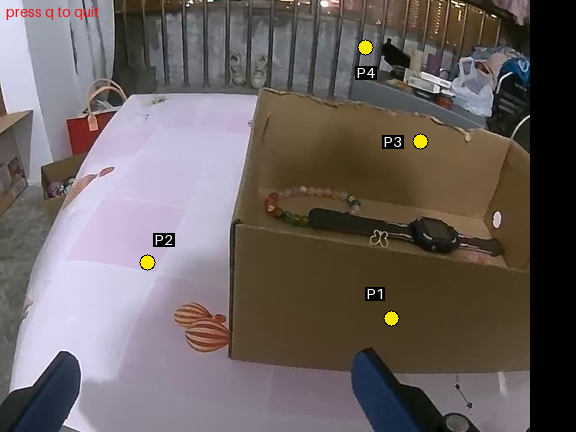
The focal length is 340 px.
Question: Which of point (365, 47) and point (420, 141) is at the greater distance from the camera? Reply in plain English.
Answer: Point (365, 47) is the more distant one.

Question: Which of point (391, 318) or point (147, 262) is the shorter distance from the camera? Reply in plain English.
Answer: Point (391, 318) is nearer.

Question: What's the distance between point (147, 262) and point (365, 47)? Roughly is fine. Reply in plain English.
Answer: 2329 millimetres or so.

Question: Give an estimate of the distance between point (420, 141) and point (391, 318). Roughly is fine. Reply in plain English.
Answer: Somewhere around 231 millimetres.

